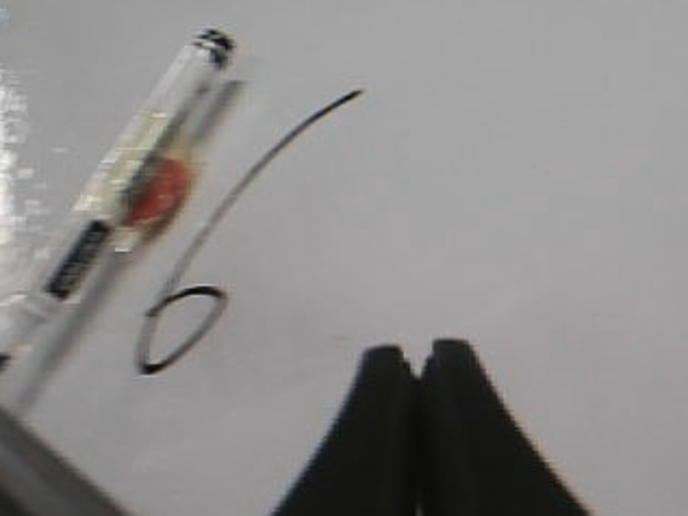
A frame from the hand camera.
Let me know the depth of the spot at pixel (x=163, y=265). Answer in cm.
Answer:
37.4
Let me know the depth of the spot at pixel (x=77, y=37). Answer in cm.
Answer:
51.7
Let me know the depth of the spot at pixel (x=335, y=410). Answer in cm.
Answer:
29.3
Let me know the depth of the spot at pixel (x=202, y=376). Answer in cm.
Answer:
33.3
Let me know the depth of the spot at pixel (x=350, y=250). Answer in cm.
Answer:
32.1
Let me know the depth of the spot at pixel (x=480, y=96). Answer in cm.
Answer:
31.9
